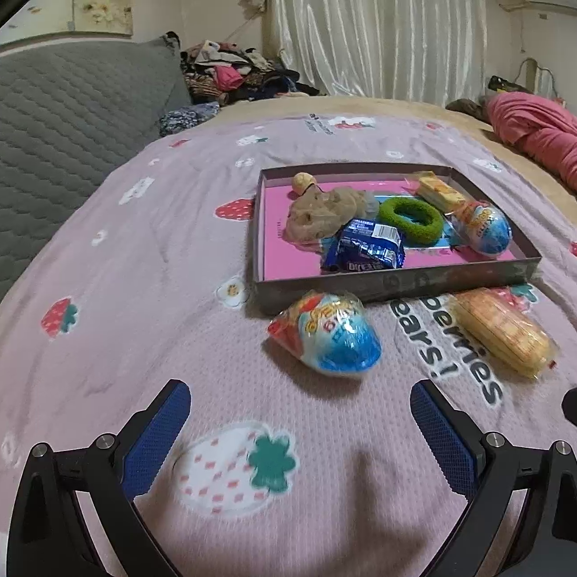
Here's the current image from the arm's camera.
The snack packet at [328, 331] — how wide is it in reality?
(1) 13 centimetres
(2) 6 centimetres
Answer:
2
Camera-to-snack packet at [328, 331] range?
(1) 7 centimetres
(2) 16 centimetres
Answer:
2
